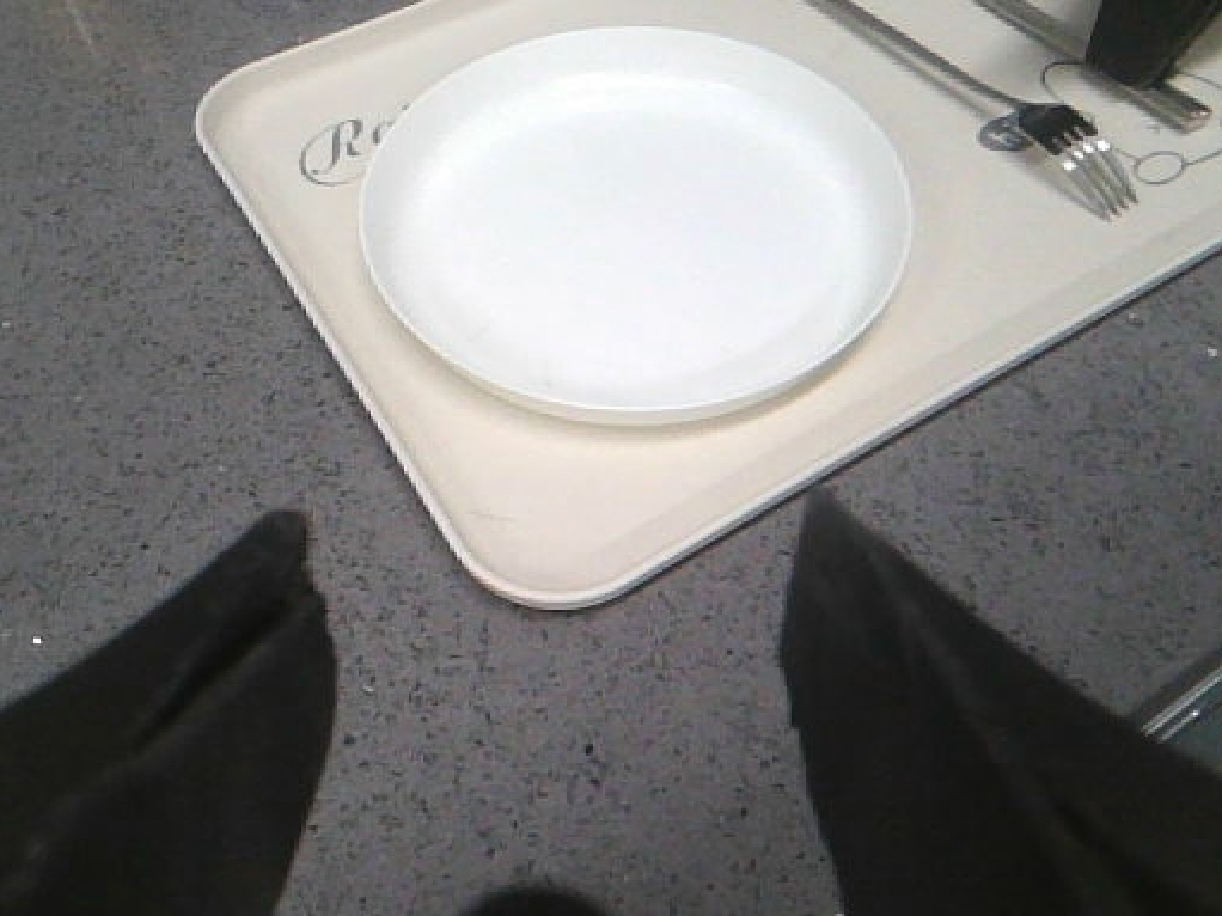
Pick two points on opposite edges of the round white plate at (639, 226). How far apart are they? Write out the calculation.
Actual span ≈ 18.0 cm
Edges: (362, 224), (909, 224)
Apparent span = 909 − 362 = 547 px
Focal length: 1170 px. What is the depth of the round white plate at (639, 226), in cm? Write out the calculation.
Distance from the camera = focal length × actual span / apparent span = 1170 × 18.0 / 547 = 38.5 cm
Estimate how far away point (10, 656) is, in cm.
31.2
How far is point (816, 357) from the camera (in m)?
0.35
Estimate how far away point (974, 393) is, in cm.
35.5
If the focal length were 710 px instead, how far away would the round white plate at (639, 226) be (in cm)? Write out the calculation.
Distance from the camera = focal length × actual span / apparent span = 710 × 18.0 / 547 = 23.4 cm
